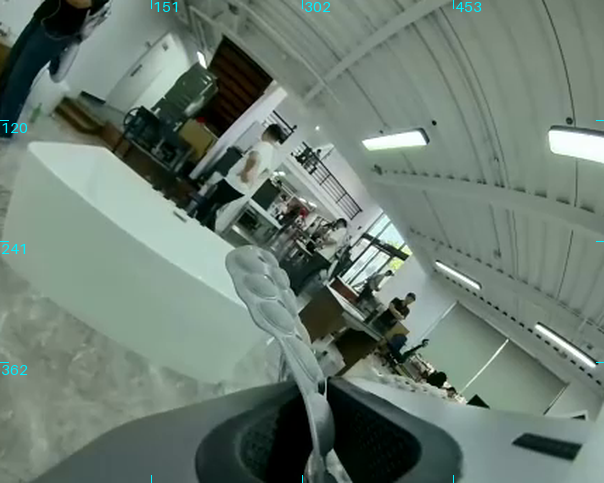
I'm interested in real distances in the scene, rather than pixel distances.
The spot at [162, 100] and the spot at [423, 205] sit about 4.8 meters from each other.
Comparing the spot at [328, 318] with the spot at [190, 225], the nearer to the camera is the spot at [190, 225].
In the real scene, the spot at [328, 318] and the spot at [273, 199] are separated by 2.9 meters, point to point.
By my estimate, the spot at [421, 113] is 2.0 meters from the camera.
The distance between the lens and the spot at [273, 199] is 4.1 meters.
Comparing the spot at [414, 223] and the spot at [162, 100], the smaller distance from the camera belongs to the spot at [162, 100].
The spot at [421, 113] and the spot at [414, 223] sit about 2.8 meters from each other.
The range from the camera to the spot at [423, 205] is 3.5 meters.
